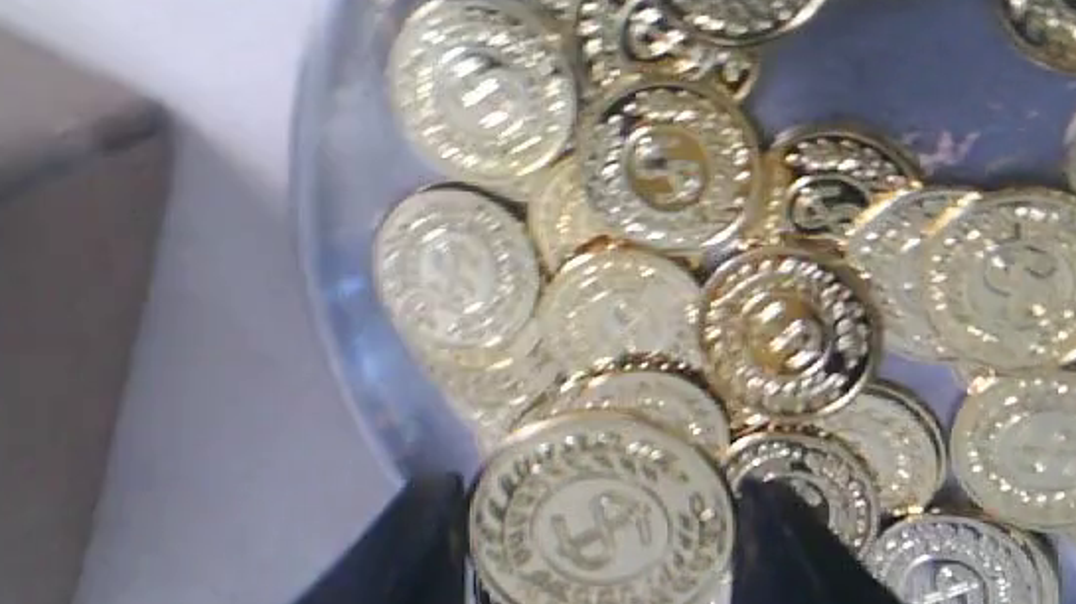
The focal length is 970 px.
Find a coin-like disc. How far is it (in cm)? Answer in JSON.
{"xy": [601, 522], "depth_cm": 12.2}
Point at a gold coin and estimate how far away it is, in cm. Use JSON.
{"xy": [1027, 265], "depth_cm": 17.0}
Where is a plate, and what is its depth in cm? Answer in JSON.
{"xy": [873, 58], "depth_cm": 16.5}
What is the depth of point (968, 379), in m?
0.18
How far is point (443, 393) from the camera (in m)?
0.21
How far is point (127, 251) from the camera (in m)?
0.21
